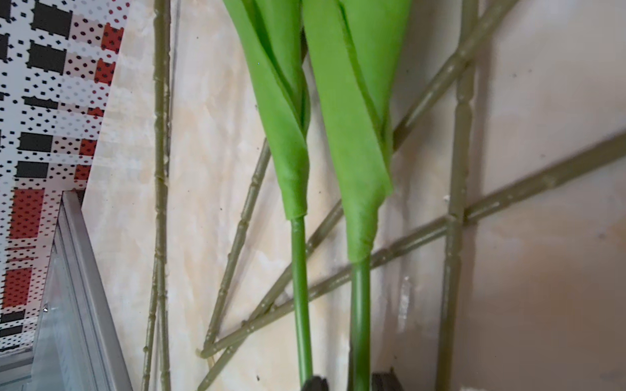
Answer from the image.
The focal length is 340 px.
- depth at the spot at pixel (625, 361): 6.1 cm
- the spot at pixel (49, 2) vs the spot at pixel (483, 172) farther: the spot at pixel (49, 2)
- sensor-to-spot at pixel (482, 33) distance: 8.2 cm
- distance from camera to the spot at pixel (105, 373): 28.8 cm
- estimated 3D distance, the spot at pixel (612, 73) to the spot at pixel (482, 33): 3.0 cm
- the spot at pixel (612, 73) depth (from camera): 6.4 cm
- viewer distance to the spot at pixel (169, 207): 20.9 cm
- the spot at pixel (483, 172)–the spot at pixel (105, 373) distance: 32.9 cm
